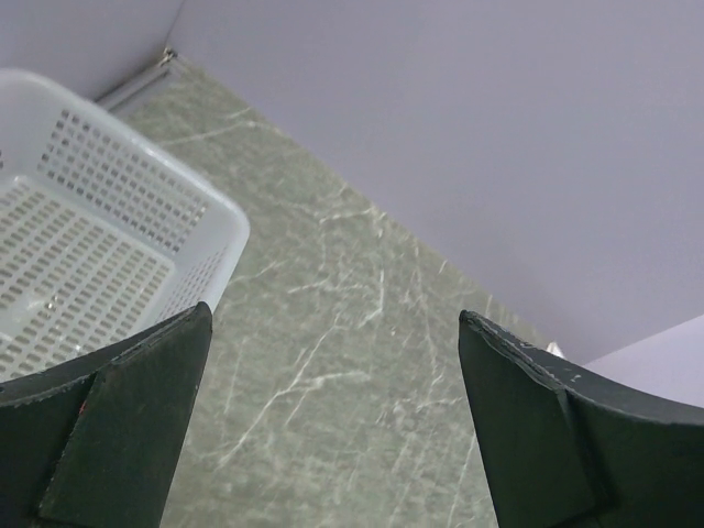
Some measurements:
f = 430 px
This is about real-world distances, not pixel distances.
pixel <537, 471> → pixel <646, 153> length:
83 cm.
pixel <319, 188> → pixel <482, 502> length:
57 cm.
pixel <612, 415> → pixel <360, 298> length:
63 cm.
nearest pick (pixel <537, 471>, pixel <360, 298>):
Pixel <537, 471>.
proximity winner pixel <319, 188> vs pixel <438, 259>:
Pixel <319, 188>.
